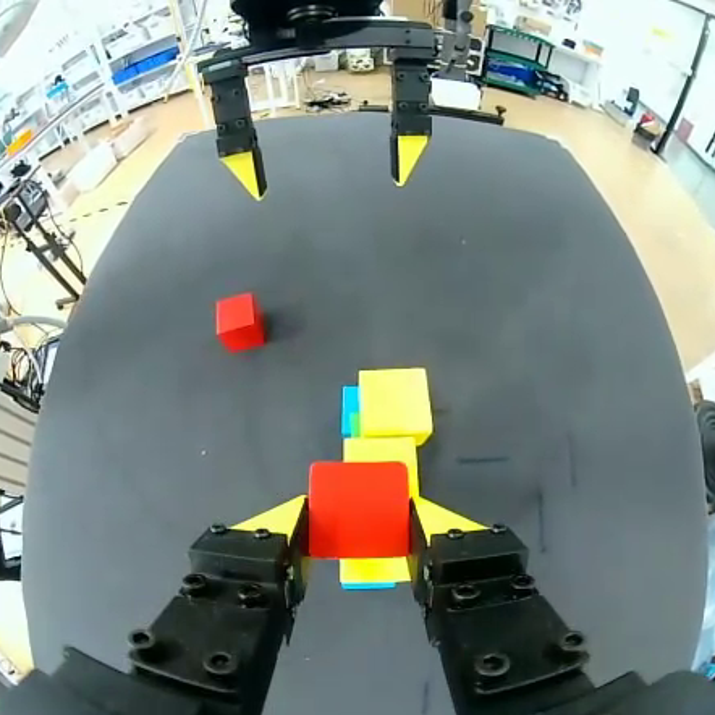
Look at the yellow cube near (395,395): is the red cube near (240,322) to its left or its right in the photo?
left
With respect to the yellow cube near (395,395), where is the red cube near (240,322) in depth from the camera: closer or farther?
farther
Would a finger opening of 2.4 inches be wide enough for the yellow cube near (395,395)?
yes
